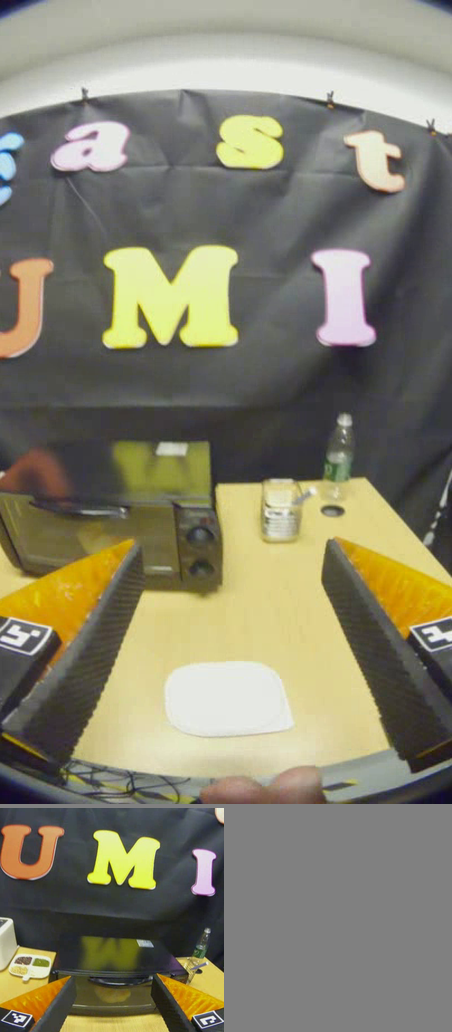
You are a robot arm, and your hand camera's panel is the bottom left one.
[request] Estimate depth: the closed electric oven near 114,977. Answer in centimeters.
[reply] 34.3 cm
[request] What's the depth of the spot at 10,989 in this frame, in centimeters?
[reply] 42.1 cm
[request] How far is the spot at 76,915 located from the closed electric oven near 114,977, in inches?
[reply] 19.4 in
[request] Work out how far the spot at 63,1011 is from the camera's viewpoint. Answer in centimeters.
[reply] 11.1 cm
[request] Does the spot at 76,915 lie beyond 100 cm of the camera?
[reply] no
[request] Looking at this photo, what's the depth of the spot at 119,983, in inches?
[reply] 13.3 in
